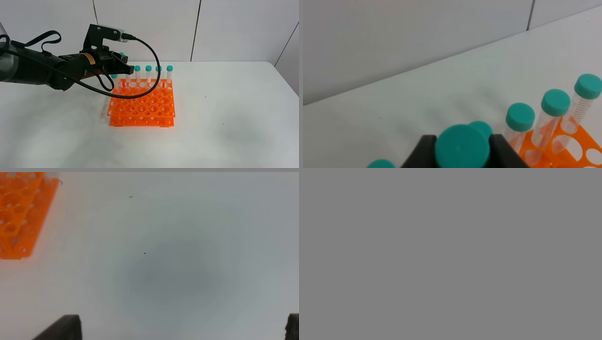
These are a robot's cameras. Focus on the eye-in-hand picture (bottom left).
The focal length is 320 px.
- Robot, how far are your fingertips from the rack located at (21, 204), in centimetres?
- approx. 40.8 cm
